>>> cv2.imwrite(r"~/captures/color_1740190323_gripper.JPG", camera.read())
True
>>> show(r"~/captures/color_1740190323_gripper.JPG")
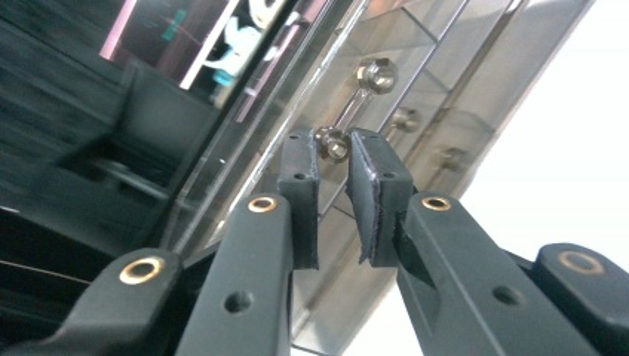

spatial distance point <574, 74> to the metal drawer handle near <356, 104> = 100 millimeters
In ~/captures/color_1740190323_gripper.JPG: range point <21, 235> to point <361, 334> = 1419 millimeters
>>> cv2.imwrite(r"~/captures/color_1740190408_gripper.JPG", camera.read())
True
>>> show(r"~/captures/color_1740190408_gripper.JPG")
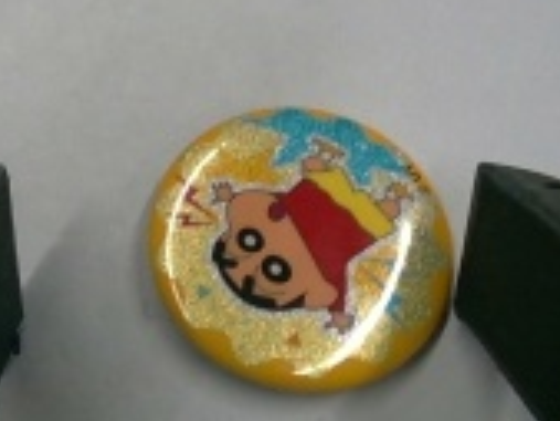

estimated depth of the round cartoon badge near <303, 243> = 100 millimeters
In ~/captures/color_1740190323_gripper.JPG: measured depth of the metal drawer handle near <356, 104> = 133 millimeters
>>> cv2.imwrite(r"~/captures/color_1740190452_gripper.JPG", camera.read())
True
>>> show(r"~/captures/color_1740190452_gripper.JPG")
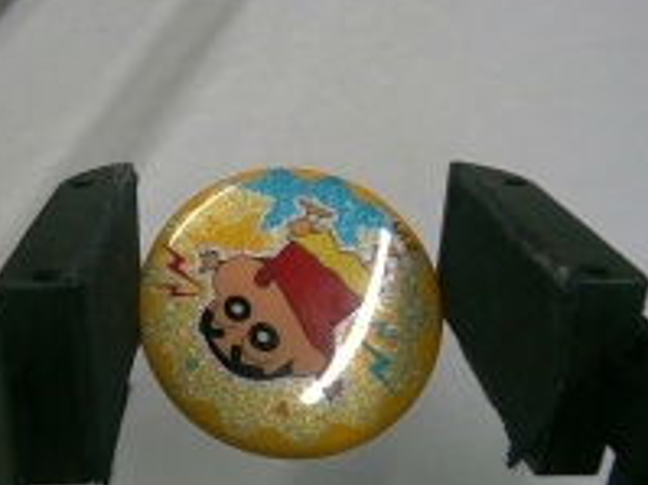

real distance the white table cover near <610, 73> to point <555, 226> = 111 millimeters
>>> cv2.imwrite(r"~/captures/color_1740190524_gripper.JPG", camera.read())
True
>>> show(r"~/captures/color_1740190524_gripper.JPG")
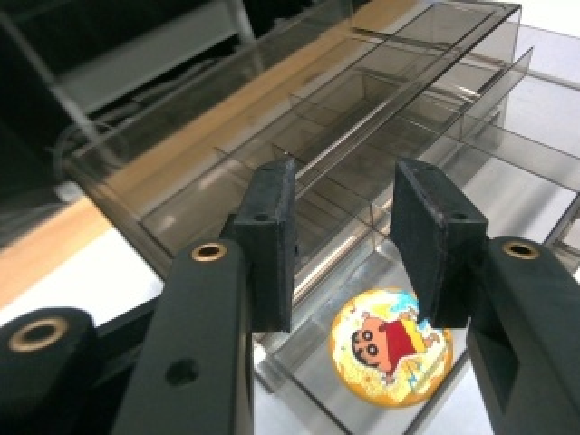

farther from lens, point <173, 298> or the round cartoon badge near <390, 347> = the round cartoon badge near <390, 347>
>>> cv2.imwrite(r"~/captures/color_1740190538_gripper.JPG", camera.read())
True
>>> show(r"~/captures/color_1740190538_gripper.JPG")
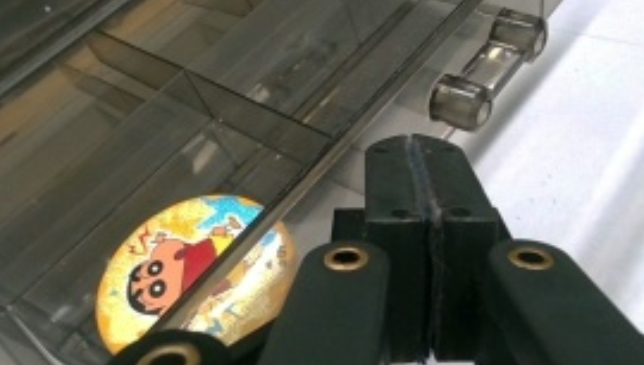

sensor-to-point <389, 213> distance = 87 millimeters
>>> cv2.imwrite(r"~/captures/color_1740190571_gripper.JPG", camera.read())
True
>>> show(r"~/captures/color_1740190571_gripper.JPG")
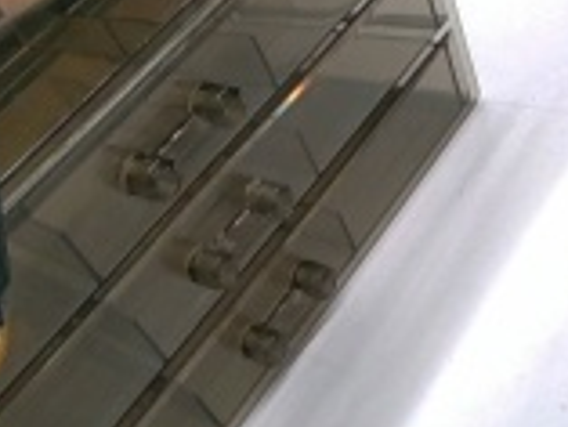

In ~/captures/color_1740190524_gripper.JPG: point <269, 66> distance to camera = 270 millimeters
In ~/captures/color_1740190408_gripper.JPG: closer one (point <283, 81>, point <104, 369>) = point <104, 369>
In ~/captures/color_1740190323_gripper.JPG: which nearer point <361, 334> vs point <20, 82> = point <361, 334>
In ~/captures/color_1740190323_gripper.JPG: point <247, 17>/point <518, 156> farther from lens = point <247, 17>
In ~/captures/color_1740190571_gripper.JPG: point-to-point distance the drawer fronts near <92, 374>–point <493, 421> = 101 millimeters
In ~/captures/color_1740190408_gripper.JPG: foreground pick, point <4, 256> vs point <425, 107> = point <4, 256>
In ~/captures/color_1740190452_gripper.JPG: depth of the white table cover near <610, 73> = 186 millimeters
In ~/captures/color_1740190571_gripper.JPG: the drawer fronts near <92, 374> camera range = 188 millimeters
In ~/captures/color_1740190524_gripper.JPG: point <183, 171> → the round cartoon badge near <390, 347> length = 171 millimeters
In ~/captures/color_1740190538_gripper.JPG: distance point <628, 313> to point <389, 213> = 104 millimeters
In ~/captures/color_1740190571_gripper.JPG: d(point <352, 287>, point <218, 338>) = 53 millimeters
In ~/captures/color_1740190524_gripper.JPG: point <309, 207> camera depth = 171 millimeters
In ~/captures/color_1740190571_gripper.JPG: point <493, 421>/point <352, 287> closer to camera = point <493, 421>
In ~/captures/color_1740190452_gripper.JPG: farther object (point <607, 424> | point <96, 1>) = point <96, 1>
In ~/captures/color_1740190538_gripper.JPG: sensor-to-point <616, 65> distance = 208 millimeters
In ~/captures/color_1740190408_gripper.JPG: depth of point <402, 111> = 120 millimeters
